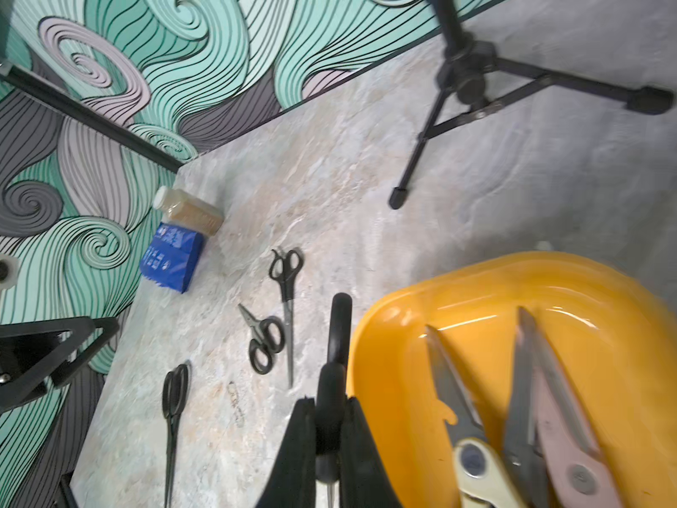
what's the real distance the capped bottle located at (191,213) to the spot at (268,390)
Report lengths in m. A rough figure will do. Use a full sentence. Going straight from the capped bottle located at (191,213) to the spot at (268,390) covers 0.30 metres.
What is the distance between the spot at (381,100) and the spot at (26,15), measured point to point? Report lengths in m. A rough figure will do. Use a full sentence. As the crow flies, the spot at (381,100) to the spot at (26,15) is 0.63 metres.
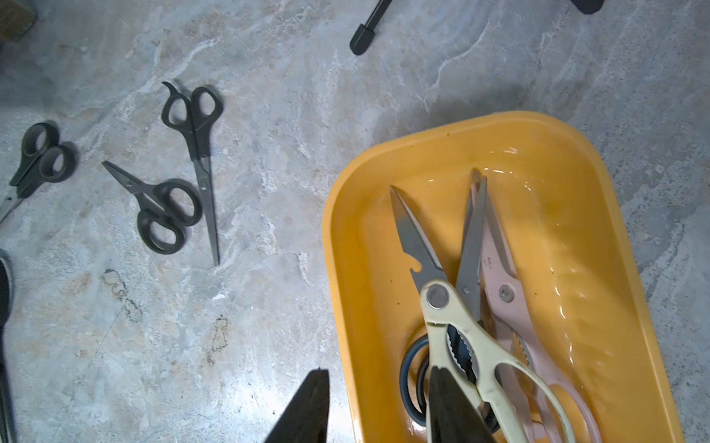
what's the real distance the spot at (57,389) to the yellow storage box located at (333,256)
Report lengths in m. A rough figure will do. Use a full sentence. Going straight from the spot at (57,389) to the yellow storage box located at (333,256) covers 0.30 metres.
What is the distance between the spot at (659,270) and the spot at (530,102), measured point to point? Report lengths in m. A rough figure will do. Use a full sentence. As the crow flies, the spot at (659,270) to the spot at (530,102) is 0.15 metres.
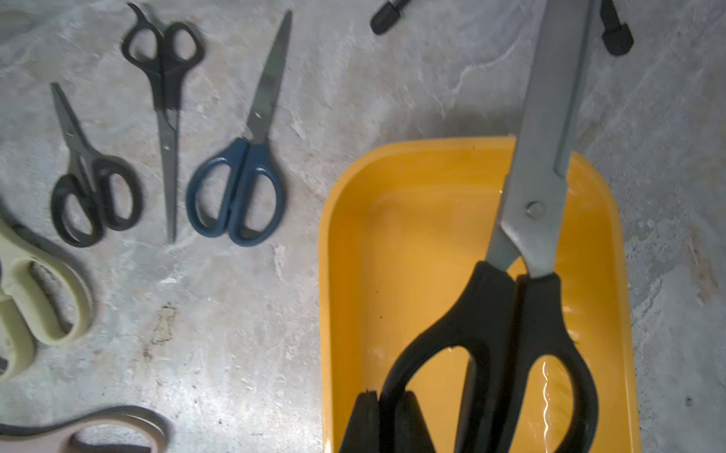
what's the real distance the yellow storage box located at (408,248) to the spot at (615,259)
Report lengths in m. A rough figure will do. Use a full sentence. Going straight from the yellow storage box located at (408,248) to the spot at (615,259) covers 0.12 metres.
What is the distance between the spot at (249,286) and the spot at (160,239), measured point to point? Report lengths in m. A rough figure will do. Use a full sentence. As the crow flies, the spot at (249,286) to the spot at (160,239) is 0.07 metres.
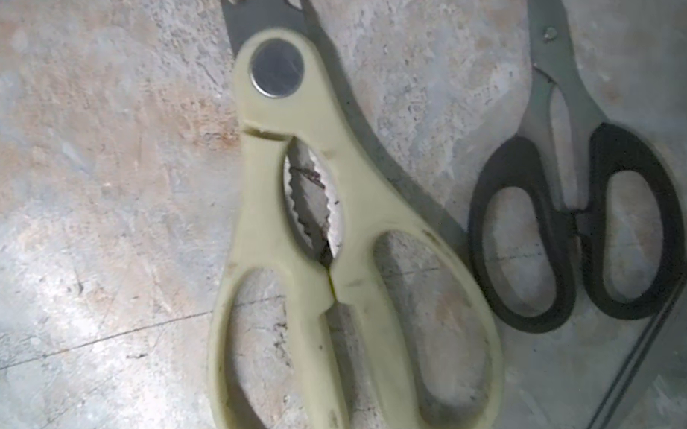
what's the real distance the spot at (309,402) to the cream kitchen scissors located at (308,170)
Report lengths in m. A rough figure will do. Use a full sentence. Going straight from the spot at (309,402) to the cream kitchen scissors located at (308,170) covers 0.07 metres.
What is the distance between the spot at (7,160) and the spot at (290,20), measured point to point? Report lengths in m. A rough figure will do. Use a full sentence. As the crow flies, the spot at (7,160) to the spot at (290,20) is 0.09 metres.
